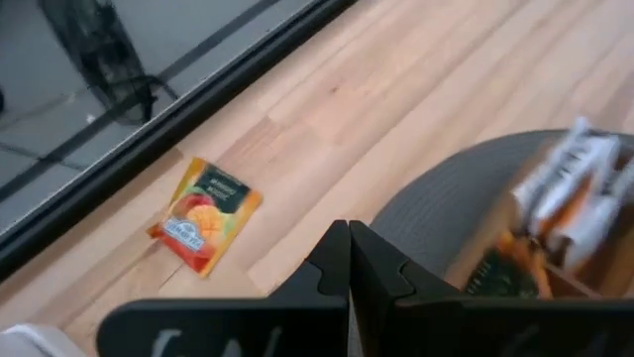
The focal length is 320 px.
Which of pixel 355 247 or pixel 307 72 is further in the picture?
pixel 307 72

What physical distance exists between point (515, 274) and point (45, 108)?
6.018 feet

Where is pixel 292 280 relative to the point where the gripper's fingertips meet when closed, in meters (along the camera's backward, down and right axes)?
(0.043, 0.001, -0.016)

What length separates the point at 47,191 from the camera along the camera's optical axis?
123.2cm

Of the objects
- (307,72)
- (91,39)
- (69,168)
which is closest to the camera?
(307,72)

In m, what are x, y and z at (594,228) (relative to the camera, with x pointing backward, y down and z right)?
(-0.165, 0.024, 0.143)

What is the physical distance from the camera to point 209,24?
154.4 centimetres

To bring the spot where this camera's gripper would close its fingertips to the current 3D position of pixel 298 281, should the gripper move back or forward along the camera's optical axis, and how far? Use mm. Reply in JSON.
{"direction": "back", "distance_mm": 44}

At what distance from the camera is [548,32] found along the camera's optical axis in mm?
309

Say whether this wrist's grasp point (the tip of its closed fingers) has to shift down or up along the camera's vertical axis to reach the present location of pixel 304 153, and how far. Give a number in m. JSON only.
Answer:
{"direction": "up", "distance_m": 0.043}

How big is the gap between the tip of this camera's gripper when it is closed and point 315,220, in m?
0.142

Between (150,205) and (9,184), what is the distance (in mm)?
1472

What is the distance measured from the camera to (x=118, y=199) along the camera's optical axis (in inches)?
10.58

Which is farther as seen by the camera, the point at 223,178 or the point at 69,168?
the point at 69,168

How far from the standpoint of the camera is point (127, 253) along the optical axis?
0.250 metres

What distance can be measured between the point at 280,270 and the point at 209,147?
0.416 feet

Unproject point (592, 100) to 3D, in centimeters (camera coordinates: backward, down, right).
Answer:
(-27.5, -7.0, 23.7)

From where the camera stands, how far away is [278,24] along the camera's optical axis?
12.58 inches

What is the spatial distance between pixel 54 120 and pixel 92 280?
152.0 cm

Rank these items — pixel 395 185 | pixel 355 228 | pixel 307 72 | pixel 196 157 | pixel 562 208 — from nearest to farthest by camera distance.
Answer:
pixel 355 228 → pixel 562 208 → pixel 395 185 → pixel 196 157 → pixel 307 72

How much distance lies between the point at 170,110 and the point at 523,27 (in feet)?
1.135

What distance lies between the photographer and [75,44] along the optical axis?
1015 millimetres

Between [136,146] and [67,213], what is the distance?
74 mm

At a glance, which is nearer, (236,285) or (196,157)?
(236,285)

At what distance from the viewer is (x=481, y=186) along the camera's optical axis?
0.818 ft

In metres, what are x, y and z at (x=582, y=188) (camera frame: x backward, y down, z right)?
(-0.162, 0.004, 0.135)

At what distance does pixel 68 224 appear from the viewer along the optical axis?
257mm
